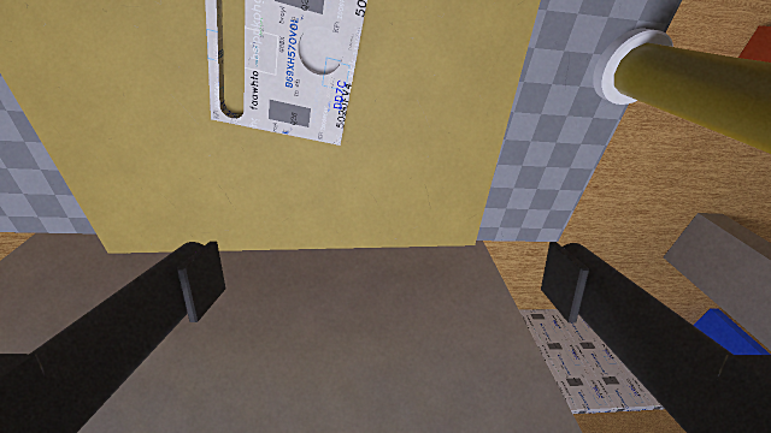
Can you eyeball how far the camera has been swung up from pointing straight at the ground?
36 deg
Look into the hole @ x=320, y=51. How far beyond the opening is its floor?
0.5 inches
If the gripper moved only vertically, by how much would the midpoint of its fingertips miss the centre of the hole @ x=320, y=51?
1.9 inches
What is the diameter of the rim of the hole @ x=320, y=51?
2.0 inches
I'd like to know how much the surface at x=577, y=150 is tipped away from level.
0 deg
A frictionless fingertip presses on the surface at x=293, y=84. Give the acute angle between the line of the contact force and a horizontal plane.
90 deg
